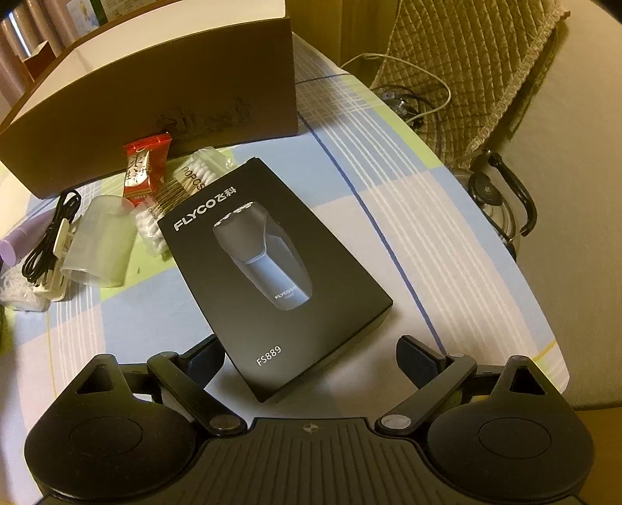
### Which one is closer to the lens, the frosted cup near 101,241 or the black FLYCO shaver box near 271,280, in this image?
The black FLYCO shaver box, it seems.

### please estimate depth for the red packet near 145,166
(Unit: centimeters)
Somewhere near 20.4 cm.

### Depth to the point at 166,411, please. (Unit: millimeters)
Estimated at 56 mm.

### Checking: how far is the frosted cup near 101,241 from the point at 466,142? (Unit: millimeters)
Best guess: 719 mm.

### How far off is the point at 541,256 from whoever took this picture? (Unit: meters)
The point at 541,256 sits about 0.583 m away.

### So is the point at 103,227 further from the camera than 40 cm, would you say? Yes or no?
no

